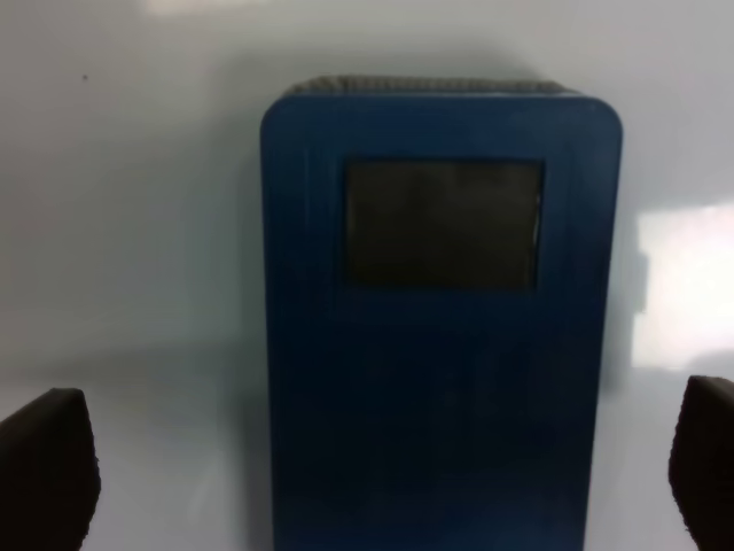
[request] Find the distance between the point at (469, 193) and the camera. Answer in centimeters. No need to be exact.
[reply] 10
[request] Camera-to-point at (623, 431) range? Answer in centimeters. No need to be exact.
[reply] 13
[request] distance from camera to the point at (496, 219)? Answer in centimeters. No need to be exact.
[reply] 10
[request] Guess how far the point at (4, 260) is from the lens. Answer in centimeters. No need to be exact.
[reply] 13
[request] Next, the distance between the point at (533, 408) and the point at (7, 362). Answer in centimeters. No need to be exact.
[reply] 10
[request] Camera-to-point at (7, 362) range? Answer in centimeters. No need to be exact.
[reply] 13
